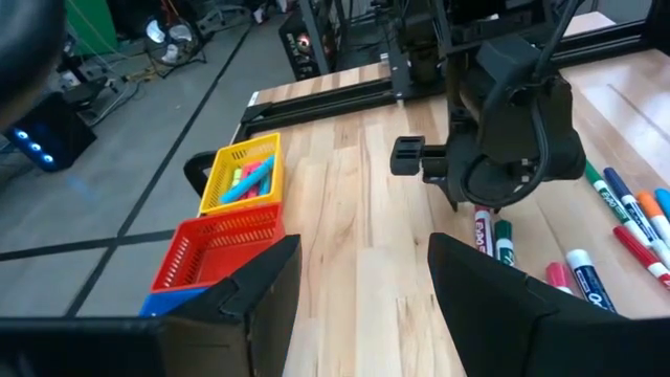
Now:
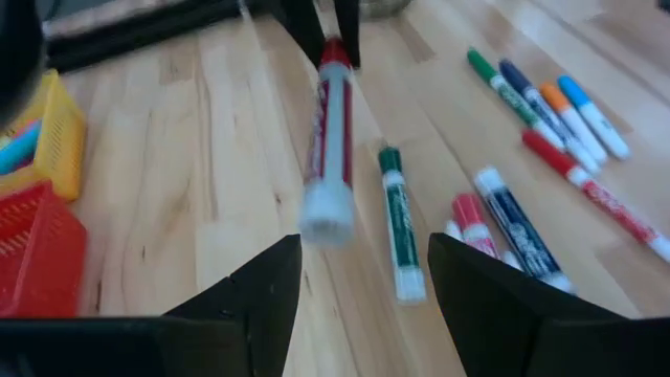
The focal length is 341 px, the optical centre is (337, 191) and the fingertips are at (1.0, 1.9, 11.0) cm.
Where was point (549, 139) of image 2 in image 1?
[636, 236]
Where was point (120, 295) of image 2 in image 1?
[307, 284]
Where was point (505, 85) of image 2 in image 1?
[605, 188]
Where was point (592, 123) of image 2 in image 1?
out of view
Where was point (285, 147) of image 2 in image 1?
[424, 209]
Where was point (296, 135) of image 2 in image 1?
[433, 200]
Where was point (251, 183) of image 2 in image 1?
[397, 228]
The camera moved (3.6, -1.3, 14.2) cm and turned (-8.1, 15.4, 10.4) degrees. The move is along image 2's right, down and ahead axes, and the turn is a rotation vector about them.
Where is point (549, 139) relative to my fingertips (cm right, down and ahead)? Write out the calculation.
In image 1: (636, 236)
Lens distortion: too large to triangulate
Depth by eye ≈ 25.7 cm
Right of the camera ≈ 16.2 cm
Down from the camera ≈ -4.0 cm
From the fingertips = (right, down, depth) − fingertips = (16.2, -4.0, 25.7) − (1.0, 1.9, 11.0) = (15.2, -5.9, 14.7) cm
Would the fingertips close on that exact spot? no
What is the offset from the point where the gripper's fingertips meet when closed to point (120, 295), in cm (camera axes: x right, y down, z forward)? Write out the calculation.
In image 1: (307, 284)
Lens distortion: small
With the camera's turn undone = (307, 284) rotated by (8.1, -15.4, -10.4) degrees = (227, 250)
Parallax in x = 227 − 120 = 107 px
Pixels from centre = 227 − 337 = -110 px
Depth = (focal length × move right − pixels from centre × move ahead) / parallax = (341 × 3.6 − (-110) × 14.2) / 107 = (1227.6 − (-1562)) / 107 = 2789.6 / 107 = 26.1 cm
Right of the camera ≈ -16.8 cm
Down from the camera ≈ 8.1 cm
From the fingertips = (right, down, depth) − fingertips = (-16.8, 8.1, 26.1) − (1.0, 1.9, 11.0) = (-17.8, 6.2, 15.1) cm
Would the fingertips close on that exact spot? no
